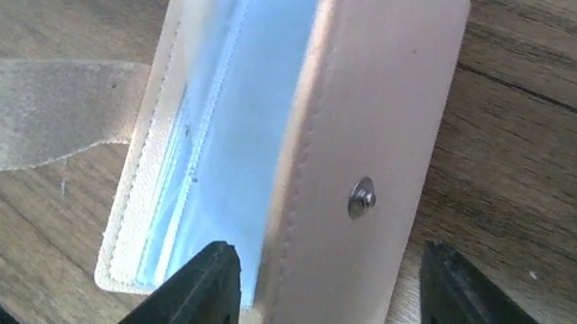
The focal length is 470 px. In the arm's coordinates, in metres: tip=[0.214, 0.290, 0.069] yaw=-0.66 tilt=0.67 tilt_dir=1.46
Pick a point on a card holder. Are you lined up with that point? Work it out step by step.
Card holder: pixel (364, 41)
Where the gripper would land if it went straight down: (341, 265)
Error right in the image ~ 0.009 m
Error up in the image ~ 0.047 m
Image right, in the arm's axes = (cos(yaw), sin(yaw)) = (cos(-0.66), sin(-0.66)) = (0.790, -0.613)
Image up, in the arm's axes = (-sin(yaw), cos(yaw)) = (0.613, 0.790)
Move = error right * image right + error up * image up = 0.009 * (0.790, -0.613) + 0.047 * (0.613, 0.790) = (0.036, 0.032) m
New position = tip + move = (0.214, 0.290) + (0.036, 0.032) = (0.250, 0.322) m
Length of the move = sqrt(0.036**2 + 0.032**2) = 0.048 m
Lined up (within 0.02 m)? 0.048 >= 0.02, so no
